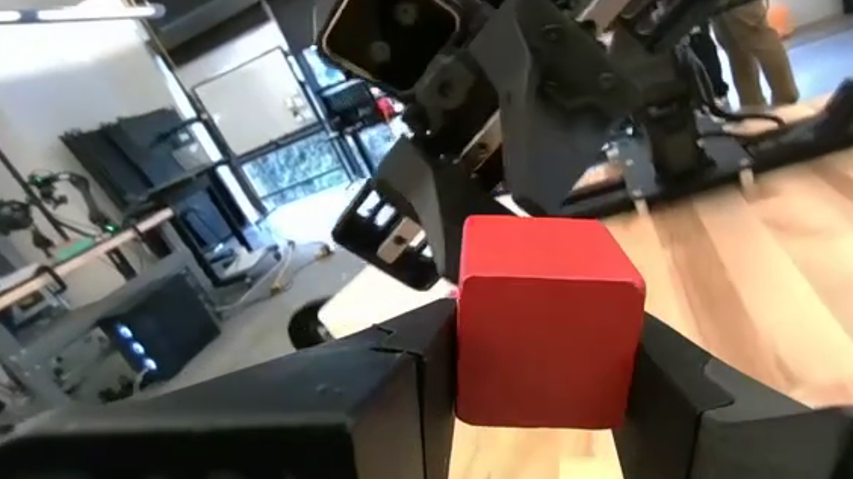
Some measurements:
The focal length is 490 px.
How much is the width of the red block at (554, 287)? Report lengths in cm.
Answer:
2.9 cm, roughly.
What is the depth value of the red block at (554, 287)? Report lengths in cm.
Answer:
Maybe 7.7 cm.
